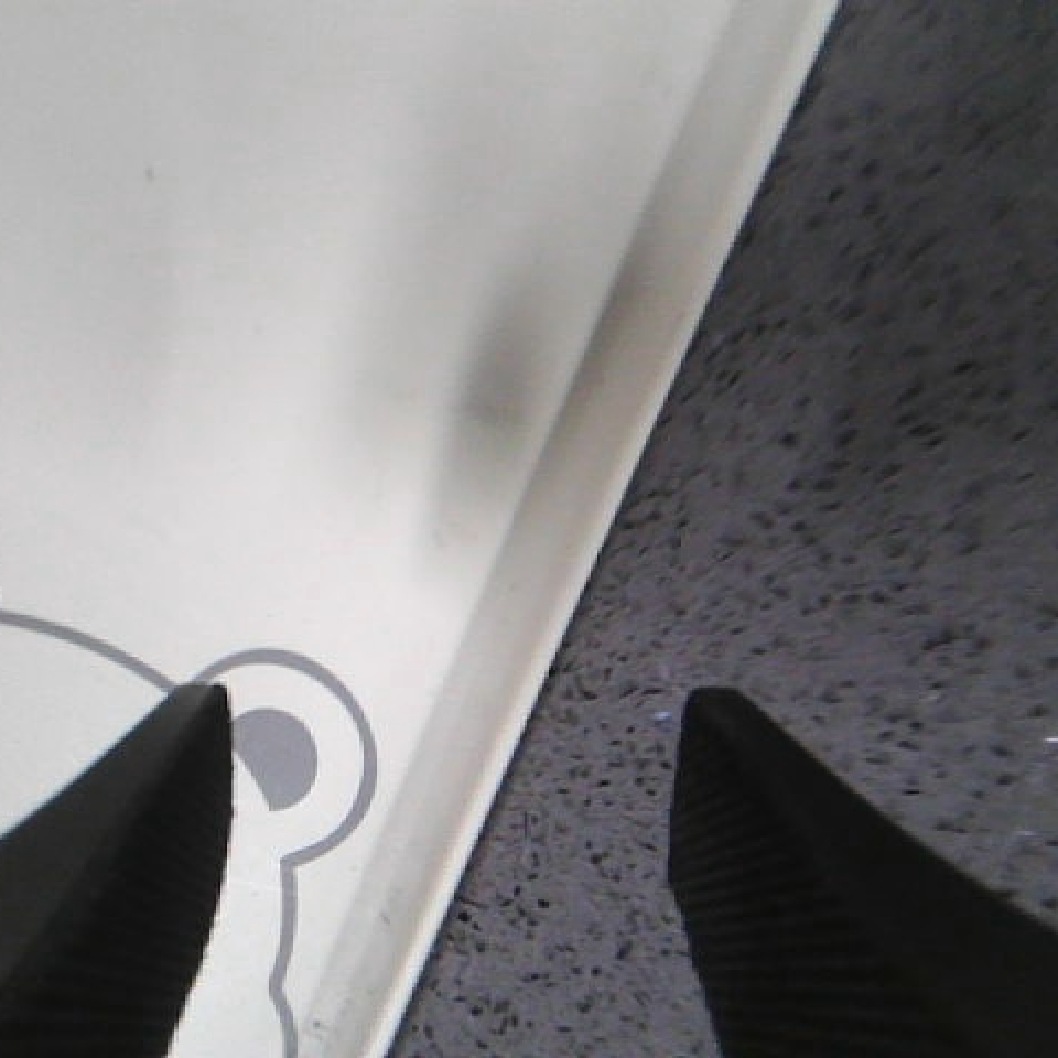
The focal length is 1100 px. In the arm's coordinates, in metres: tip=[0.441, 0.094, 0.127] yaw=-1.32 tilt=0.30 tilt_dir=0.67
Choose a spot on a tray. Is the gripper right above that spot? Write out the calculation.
Tray: pixel (232, 342)
Going straight down, the gripper lands at: (503, 651)
Error right in the image: about -0.046 m
Error up in the image: about 0.047 m
Image right, in the arm's axes = (cos(yaw), sin(yaw)) = (cos(-1.32), sin(-1.32)) = (0.248, -0.969)
Image up, in the arm's axes = (-sin(yaw), cos(yaw)) = (0.969, 0.248)
Move = error right * image right + error up * image up = -0.046 * (0.248, -0.969) + 0.047 * (0.969, 0.248) = (0.034, 0.056) m
Goal = tip + move = (0.441, 0.094) + (0.034, 0.056) = (0.475, 0.150) m
Distance to move = sqrt(0.034^2 + 0.056^2) = 0.066 m
Lined up (within 0.02 m)? 0.066 >= 0.02, so no
